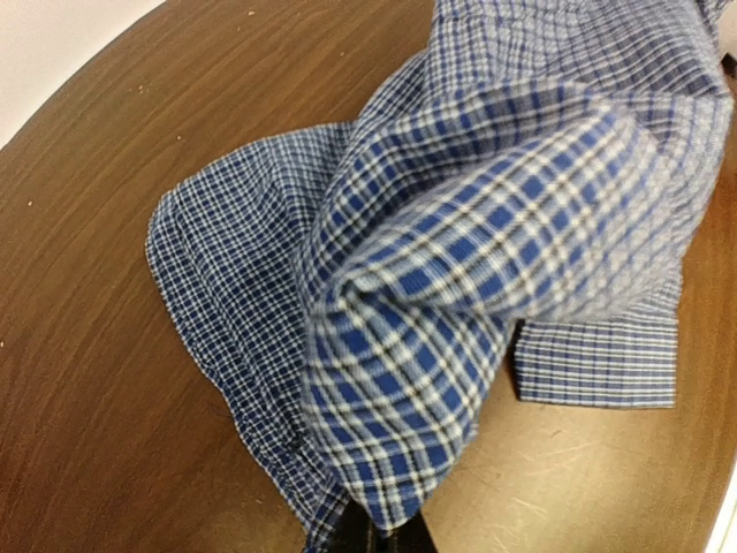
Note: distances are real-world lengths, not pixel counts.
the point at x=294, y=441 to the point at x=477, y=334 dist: 12 cm
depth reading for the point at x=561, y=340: 19 cm
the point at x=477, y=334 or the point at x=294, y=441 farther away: The point at x=294, y=441
